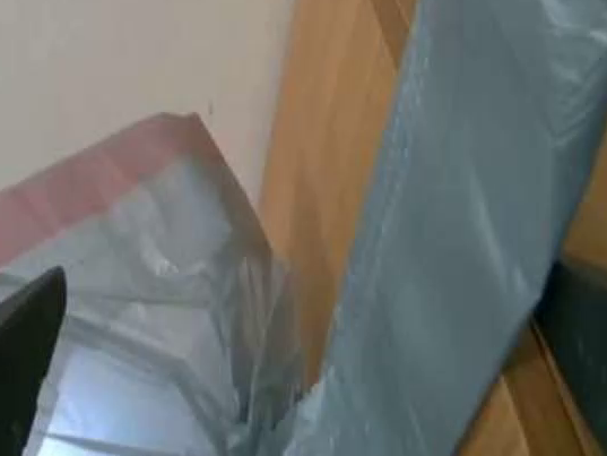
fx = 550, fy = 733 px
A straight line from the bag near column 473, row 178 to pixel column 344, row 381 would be 6.9 centimetres long.
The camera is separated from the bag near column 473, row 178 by 12.9 centimetres.
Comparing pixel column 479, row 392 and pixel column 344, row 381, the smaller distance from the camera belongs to pixel column 479, row 392.
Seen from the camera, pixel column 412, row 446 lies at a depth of 15.3 centimetres.
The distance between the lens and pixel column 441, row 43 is 13.5 centimetres.
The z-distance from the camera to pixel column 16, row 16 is 37.6 centimetres.
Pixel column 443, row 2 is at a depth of 13.2 centimetres.
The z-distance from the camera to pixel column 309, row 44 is 36.0 centimetres.
